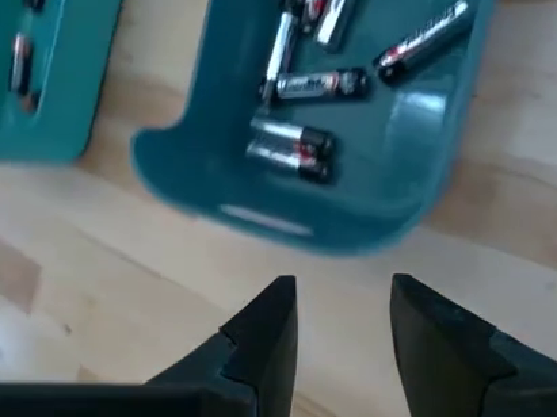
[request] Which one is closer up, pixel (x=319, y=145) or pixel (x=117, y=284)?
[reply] Pixel (x=319, y=145)
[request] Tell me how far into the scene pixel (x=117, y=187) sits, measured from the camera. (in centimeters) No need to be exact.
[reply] 33 cm
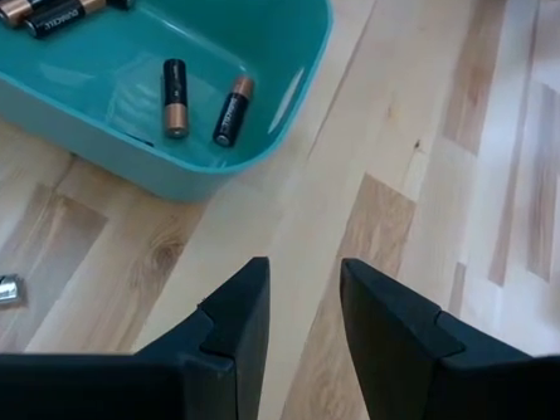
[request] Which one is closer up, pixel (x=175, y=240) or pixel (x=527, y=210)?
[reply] Pixel (x=175, y=240)
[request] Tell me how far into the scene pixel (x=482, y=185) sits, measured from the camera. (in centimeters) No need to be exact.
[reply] 33 cm
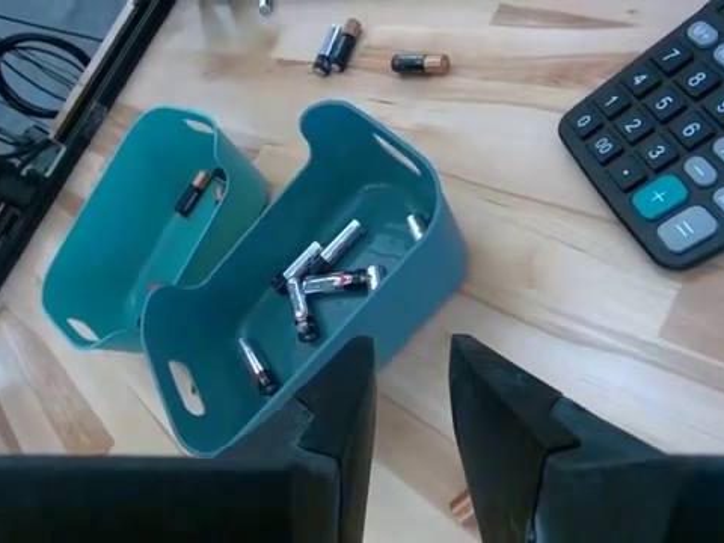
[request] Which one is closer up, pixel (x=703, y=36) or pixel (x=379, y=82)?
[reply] Pixel (x=703, y=36)
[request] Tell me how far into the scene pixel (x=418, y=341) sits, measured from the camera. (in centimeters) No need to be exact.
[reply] 30 cm
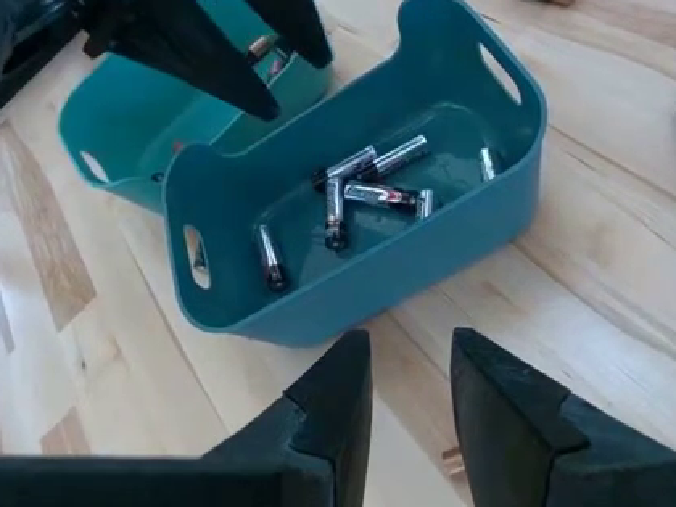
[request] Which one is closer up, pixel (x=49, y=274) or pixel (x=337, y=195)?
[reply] Pixel (x=337, y=195)
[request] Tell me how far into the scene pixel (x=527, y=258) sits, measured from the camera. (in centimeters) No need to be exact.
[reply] 28 cm
